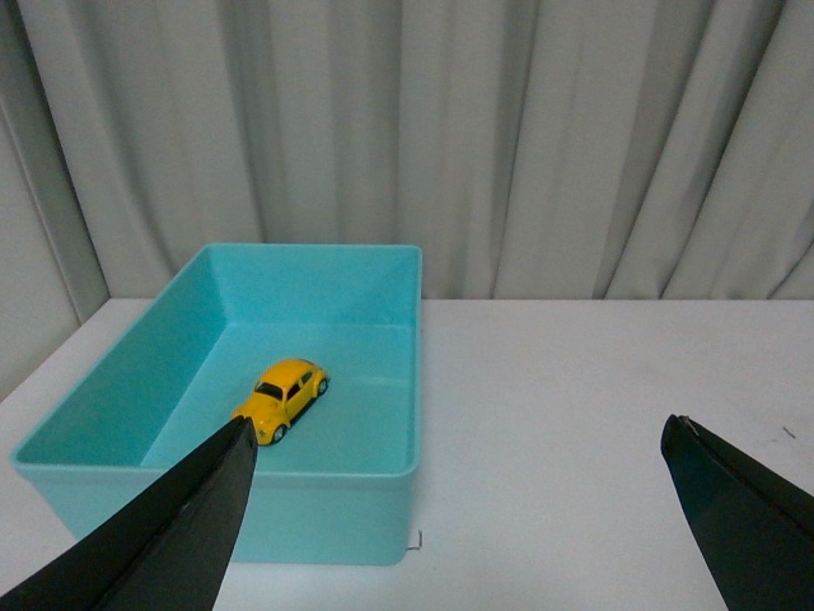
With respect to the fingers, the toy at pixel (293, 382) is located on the left.
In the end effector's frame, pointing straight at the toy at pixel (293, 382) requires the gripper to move down.
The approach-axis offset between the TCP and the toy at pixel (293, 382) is 10.6 inches.
